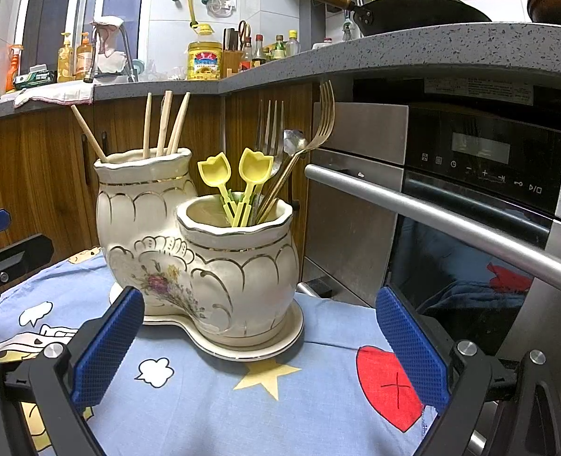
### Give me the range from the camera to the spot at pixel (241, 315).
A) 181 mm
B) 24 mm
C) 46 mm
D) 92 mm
A

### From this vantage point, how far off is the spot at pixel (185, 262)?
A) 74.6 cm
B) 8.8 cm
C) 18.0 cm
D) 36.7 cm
C

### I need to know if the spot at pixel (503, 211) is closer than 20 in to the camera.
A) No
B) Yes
B

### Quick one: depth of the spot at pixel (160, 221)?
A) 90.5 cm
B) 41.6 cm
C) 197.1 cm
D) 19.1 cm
D

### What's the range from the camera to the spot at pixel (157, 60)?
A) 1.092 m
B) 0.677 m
A

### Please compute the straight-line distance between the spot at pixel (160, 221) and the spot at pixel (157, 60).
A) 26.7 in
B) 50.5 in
B

